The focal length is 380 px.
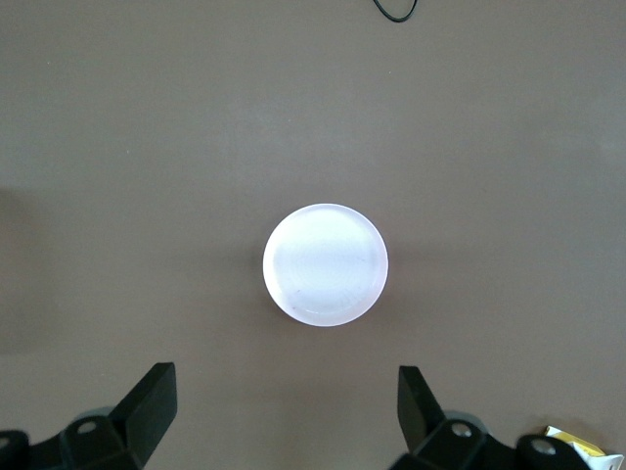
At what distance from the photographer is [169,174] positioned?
0.559m

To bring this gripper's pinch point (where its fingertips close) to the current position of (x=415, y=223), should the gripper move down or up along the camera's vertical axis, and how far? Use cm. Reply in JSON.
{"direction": "up", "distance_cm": 7.9}

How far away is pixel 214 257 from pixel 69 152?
261 mm

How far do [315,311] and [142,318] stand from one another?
0.883 ft

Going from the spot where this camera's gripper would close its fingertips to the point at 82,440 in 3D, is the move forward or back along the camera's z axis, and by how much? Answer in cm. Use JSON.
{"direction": "back", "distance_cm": 6.3}

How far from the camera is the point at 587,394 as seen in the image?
2.013ft

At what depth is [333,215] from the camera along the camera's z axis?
56.7cm

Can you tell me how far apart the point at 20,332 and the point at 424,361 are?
25.07 inches

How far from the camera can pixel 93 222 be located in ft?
1.856

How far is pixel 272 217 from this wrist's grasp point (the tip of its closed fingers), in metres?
0.419

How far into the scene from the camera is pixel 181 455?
613 mm

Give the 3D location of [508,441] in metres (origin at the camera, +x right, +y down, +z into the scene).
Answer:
(0.319, 0.339, 0.621)

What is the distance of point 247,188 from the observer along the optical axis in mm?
564

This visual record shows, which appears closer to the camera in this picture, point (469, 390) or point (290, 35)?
point (290, 35)

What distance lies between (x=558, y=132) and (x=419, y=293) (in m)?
0.318

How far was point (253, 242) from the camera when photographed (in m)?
0.574

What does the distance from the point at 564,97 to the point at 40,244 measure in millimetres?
816

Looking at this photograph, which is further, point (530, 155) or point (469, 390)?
point (469, 390)

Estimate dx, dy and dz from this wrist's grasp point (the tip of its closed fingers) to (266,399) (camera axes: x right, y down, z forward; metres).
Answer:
(-0.067, 0.202, 0.441)

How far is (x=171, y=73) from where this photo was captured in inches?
21.32

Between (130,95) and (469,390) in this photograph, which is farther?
(469,390)

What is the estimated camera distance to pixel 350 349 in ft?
1.959

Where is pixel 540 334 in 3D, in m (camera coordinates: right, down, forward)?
(0.360, 0.156, 0.600)

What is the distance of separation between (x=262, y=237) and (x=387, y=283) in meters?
0.205

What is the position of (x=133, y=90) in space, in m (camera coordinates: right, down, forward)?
(-0.263, -0.211, 0.544)
